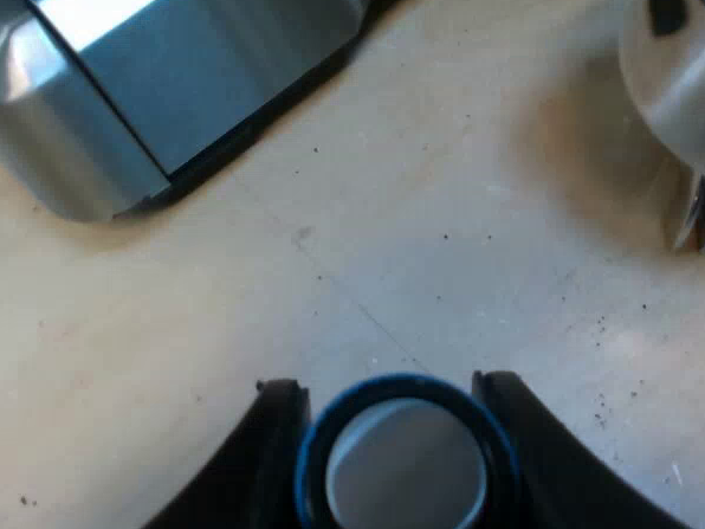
Q1. What is the depth value of point x=561, y=45? Round it.
A1. 19 cm

Q2. The table at x=453, y=210 and the machine at x=156, y=79: which is further from the camera?
A2. the table

Q3. What's the depth of point x=215, y=206 in this frame? Round it.
A3. 18 cm

Q4. Quick one: point x=204, y=275 or point x=306, y=446, which is farther out from the camera?
A4. point x=204, y=275

